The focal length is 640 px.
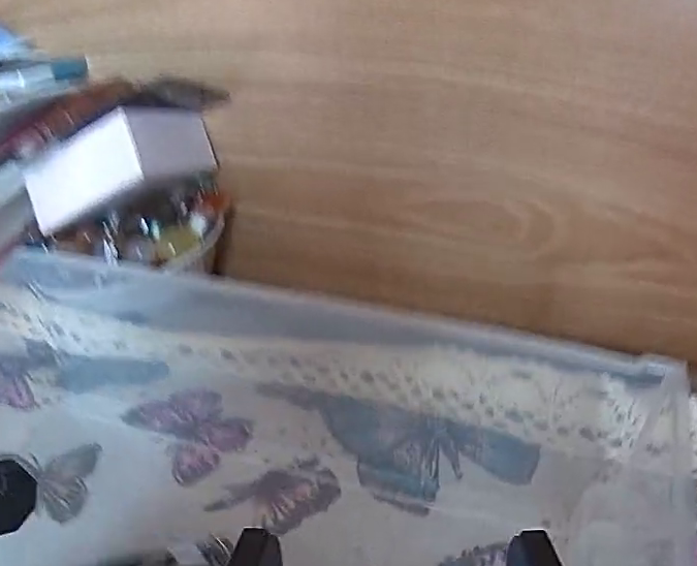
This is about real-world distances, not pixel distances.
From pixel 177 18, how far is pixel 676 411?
0.961 ft

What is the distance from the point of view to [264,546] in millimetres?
106

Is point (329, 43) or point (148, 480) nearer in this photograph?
point (148, 480)

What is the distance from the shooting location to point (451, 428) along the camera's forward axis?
0.836 feet

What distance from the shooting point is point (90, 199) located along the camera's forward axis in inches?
11.28

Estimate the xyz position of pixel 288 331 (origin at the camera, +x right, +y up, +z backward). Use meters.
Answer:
(-0.025, -0.020, -0.266)

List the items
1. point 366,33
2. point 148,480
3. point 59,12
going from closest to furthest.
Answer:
point 148,480
point 366,33
point 59,12

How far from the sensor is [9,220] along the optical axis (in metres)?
0.303

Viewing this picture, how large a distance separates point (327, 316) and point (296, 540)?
3.15 inches

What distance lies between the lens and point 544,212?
298mm

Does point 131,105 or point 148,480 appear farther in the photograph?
point 131,105

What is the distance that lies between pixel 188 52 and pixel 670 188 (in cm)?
24.9

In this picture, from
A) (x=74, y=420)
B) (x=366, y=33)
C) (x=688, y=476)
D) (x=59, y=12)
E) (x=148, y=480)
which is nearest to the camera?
(x=688, y=476)

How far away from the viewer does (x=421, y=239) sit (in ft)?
1.078

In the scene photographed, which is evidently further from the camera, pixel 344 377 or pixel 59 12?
pixel 59 12

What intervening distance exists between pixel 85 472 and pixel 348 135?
0.199 metres

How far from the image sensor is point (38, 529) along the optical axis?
214 millimetres

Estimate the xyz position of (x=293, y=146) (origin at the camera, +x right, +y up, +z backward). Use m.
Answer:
(-0.029, 0.071, -0.326)

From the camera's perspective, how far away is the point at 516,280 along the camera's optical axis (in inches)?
12.67

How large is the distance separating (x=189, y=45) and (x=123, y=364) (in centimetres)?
16.7

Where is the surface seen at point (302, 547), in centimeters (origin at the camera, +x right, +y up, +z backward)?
(-1.7, -9.2, -20.9)

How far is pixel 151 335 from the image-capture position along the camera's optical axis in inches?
11.12

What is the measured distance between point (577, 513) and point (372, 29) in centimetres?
22.8
